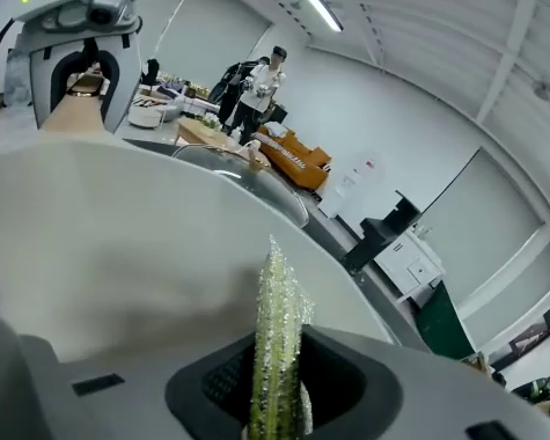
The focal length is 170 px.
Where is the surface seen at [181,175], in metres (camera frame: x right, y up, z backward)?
(-0.070, 0.034, -0.124)

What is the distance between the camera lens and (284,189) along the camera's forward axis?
0.449 metres

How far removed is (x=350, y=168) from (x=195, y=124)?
8.058 ft

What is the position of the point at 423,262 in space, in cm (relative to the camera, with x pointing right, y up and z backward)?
(188.8, -49.3, -177.4)

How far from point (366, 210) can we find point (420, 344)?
2765mm

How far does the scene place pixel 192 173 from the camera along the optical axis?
12.6 cm

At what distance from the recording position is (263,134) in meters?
3.540

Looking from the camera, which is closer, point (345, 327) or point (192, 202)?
point (345, 327)

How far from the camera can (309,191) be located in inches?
132.08

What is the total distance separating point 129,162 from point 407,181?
10.151 ft

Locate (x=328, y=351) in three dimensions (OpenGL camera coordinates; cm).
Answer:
(2.4, -5.9, -6.5)

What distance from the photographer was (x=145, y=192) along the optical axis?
116 millimetres

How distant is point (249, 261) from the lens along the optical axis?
0.132 meters

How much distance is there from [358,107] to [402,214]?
3367 mm

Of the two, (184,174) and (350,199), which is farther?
(350,199)

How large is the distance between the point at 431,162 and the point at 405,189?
1.869 feet

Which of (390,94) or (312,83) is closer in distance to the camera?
(390,94)

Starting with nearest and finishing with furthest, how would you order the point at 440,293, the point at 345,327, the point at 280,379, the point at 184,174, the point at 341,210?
1. the point at 280,379
2. the point at 345,327
3. the point at 184,174
4. the point at 440,293
5. the point at 341,210

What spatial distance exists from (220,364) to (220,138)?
68.44 inches

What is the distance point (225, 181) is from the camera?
135 mm

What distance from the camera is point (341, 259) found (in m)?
0.347

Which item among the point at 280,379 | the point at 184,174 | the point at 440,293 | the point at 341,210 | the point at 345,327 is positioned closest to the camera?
the point at 280,379

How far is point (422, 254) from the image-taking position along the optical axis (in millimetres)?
1786
